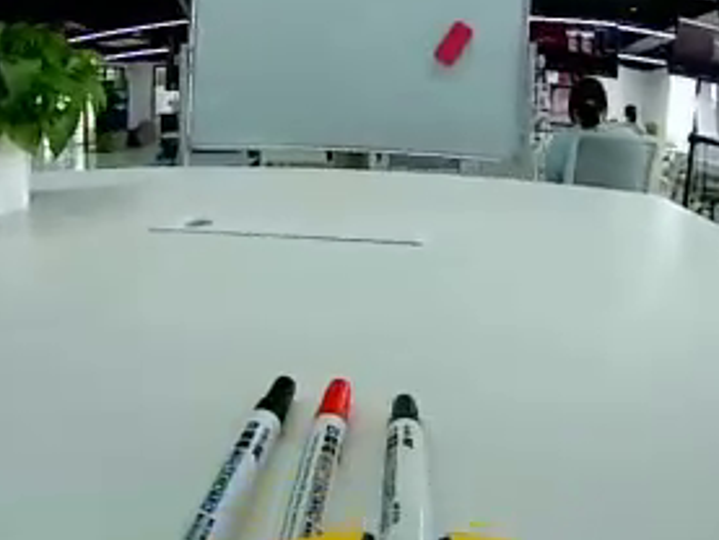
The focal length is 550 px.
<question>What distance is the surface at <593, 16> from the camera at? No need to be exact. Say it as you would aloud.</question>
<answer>five hundred thirty-five centimetres</answer>
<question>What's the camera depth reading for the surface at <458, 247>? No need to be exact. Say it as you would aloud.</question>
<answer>fifty-one centimetres</answer>
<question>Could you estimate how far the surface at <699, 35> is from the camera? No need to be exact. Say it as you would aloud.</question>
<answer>two hundred fifty-eight centimetres</answer>
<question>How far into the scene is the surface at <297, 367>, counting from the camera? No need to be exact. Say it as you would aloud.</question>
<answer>twenty-seven centimetres</answer>
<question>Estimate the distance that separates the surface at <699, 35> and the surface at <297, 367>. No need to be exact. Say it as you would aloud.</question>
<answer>three hundred forty-one centimetres</answer>
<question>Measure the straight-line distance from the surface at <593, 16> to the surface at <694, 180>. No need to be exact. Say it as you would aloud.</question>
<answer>three hundred thirty centimetres</answer>
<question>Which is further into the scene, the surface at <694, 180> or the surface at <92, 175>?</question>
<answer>the surface at <694, 180></answer>
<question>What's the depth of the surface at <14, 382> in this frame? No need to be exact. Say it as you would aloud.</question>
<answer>twenty-four centimetres</answer>
